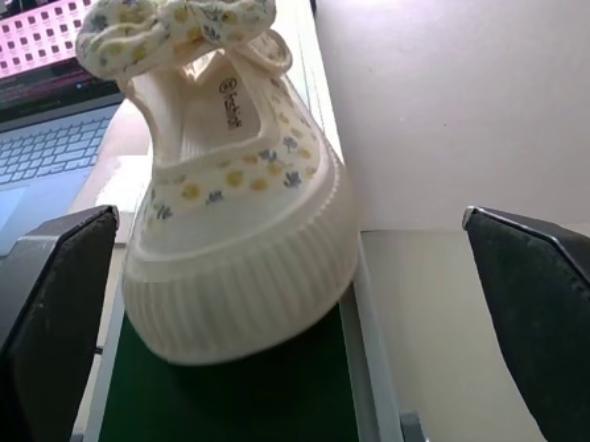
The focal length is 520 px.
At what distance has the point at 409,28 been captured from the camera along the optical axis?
38.5 centimetres

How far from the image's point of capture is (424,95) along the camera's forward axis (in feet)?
1.06

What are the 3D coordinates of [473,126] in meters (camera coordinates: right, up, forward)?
(0.098, 0.053, 0.293)

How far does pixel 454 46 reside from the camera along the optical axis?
1.157 ft

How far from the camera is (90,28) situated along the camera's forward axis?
13.3cm

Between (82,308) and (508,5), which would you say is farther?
(508,5)

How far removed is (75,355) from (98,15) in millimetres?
97

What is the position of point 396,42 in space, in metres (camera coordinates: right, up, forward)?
(0.073, 0.129, 0.376)

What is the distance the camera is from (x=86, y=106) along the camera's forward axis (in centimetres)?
61.0

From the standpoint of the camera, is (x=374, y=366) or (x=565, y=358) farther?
(x=374, y=366)

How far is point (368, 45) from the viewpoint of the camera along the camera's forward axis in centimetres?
38.2

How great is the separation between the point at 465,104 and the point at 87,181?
25.4 centimetres

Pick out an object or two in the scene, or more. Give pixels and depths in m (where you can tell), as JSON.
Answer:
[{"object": "laptop", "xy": [13, 40], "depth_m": 0.592}, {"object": "shoe", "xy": [234, 206]}]

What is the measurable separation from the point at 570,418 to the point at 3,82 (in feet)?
2.31

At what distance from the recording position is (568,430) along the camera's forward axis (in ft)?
0.25

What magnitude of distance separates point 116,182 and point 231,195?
0.820ft

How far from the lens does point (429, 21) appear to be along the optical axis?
1.264 feet

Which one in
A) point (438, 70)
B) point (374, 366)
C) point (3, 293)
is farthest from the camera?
point (438, 70)
